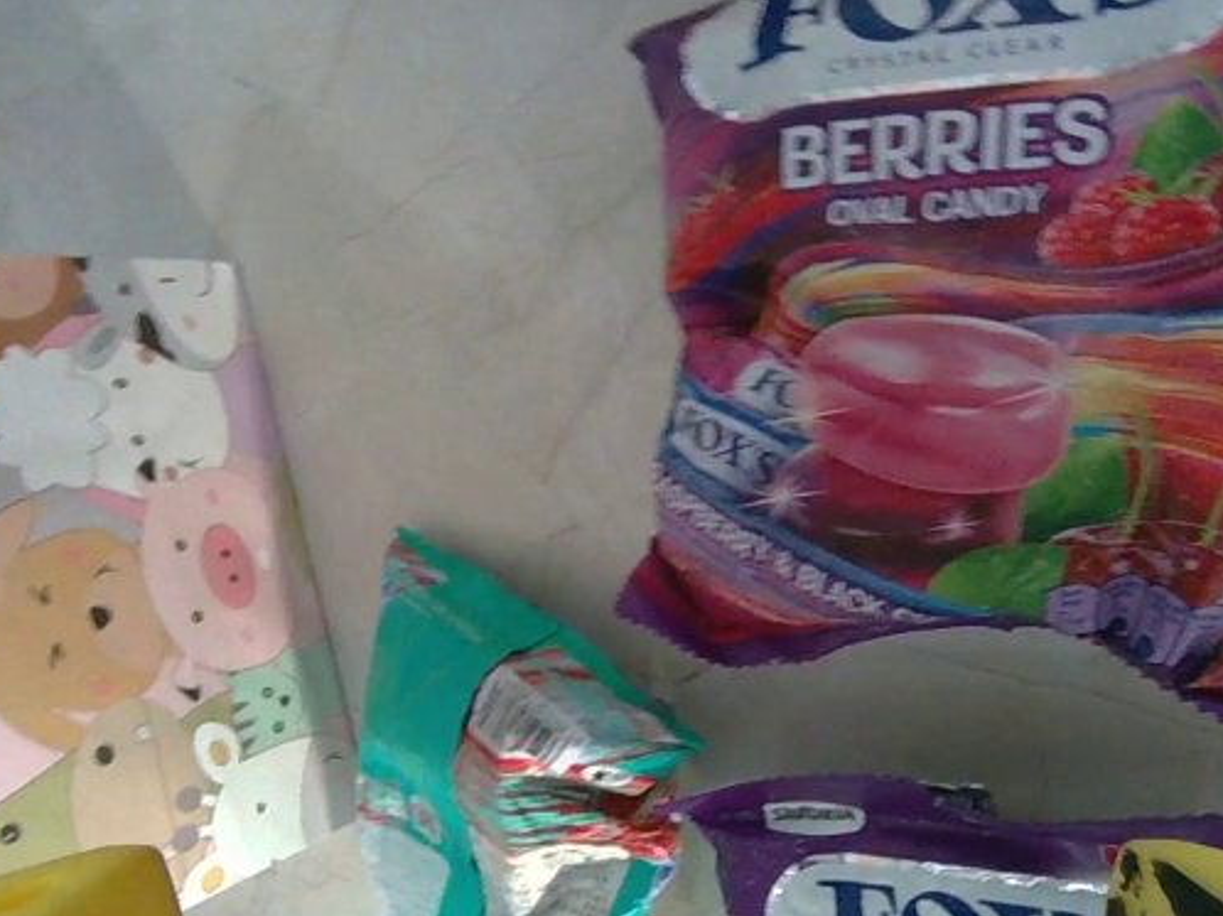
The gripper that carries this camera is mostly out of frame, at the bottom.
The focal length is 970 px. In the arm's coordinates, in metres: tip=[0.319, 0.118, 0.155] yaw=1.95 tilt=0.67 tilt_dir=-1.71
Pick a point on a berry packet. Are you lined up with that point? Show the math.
Berry packet: pixel (998, 185)
Going straight down, the gripper lands at: (1013, 609)
Gap right in the image ≈ 0.005 m
Gap up in the image ≈ 0.081 m
Image right, in the arm's axes = (cos(yaw), sin(yaw)) = (cos(1.95), sin(1.95)) = (-0.370, 0.929)
Image up, in the arm's axes = (-sin(yaw), cos(yaw)) = (-0.929, -0.370)
Move = gap right × image right + gap up × image up = 0.005 × (-0.370, 0.929) + 0.081 × (-0.929, -0.370) = (-0.077, -0.025) m
New position = tip + move = (0.319, 0.118) + (-0.077, -0.025) = (0.242, 0.093) m
Distance to move = √((-0.077)² + (-0.025)²) = 0.081 m
Lined up (within 0.02 m)? 0.081 ≥ 0.02, so no
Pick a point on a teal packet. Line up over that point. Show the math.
Teal packet: pixel (519, 762)
Going straight down, the gripper lands at: (1013, 609)
Gap right in the image ≈ -0.103 m
Gap up in the image ≈ -0.042 m
Image right, in the arm's axes = (cos(yaw), sin(yaw)) = (cos(1.95), sin(1.95)) = (-0.370, 0.929)
Image up, in the arm's axes = (-sin(yaw), cos(yaw)) = (-0.929, -0.370)
Move = gap right × image right + gap up × image up = -0.103 × (-0.370, 0.929) + (-0.042) × (-0.929, -0.370) = (0.077, -0.080) m
New position = tip + move = (0.319, 0.118) + (0.077, -0.080) = (0.396, 0.038) m
Distance to move = √(0.077² + (-0.080)²) = 0.111 m
Lined up before the move (within 0.02 m)? 0.111 ≥ 0.02, so no
